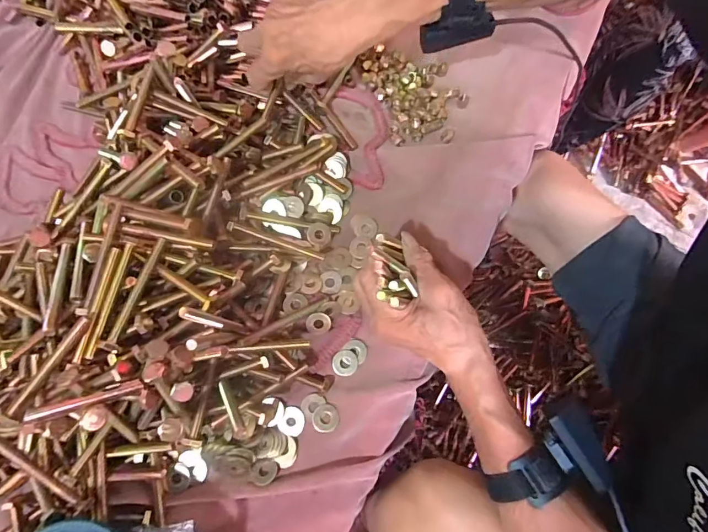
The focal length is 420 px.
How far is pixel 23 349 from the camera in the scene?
0.34 m

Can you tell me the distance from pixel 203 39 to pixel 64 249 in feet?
0.96

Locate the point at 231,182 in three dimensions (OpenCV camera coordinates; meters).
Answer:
(-0.128, -0.087, 0.441)

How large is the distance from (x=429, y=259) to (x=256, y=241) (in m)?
0.18

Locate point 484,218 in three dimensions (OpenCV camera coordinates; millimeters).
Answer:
(144, -52, 464)

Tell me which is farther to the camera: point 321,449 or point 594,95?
point 594,95

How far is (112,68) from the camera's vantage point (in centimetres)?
51.8

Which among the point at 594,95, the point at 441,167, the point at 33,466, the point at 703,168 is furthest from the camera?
the point at 703,168

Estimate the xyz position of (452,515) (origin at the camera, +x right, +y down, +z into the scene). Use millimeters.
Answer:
(82, 207, 350)

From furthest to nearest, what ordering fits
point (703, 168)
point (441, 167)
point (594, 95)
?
point (703, 168) > point (594, 95) > point (441, 167)

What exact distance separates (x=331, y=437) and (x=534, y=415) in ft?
1.43

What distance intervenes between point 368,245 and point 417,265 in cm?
9.4

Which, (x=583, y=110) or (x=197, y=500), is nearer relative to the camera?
(x=197, y=500)

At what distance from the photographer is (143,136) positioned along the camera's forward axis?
41.7 cm

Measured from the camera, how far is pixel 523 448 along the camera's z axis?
330 mm

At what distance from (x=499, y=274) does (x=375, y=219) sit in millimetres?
402

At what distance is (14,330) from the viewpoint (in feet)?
1.29

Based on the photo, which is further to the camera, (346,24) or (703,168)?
(703,168)

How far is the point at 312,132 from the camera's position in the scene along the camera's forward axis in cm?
49.7

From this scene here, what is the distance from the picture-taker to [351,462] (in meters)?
0.40

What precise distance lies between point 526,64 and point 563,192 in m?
0.17

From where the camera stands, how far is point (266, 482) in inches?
14.92

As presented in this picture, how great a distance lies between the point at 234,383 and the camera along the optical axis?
1.319 feet
